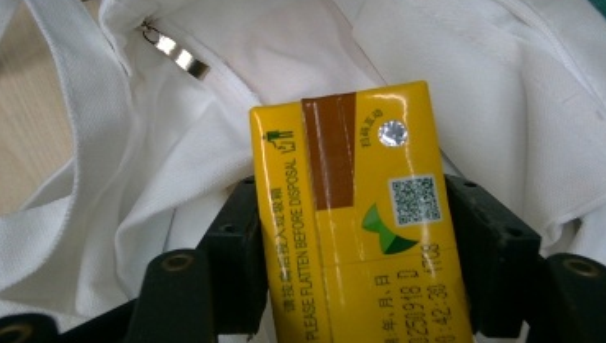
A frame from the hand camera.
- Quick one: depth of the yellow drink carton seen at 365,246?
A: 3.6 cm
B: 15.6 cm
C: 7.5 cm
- C
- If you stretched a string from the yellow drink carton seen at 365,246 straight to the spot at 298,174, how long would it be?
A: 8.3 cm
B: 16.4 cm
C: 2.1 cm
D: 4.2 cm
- C
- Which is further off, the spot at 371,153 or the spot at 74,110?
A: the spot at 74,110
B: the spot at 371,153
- A
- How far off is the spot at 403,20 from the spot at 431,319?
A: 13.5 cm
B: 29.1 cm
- A
